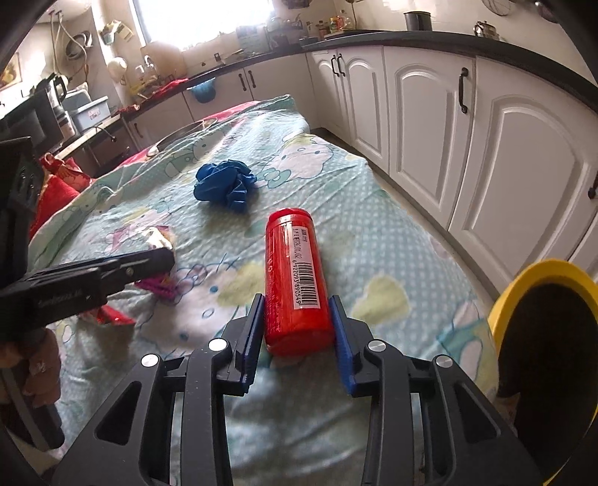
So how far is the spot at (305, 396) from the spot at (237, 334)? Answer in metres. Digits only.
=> 0.046
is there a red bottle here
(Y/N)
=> Y
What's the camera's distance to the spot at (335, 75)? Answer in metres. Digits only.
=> 0.953
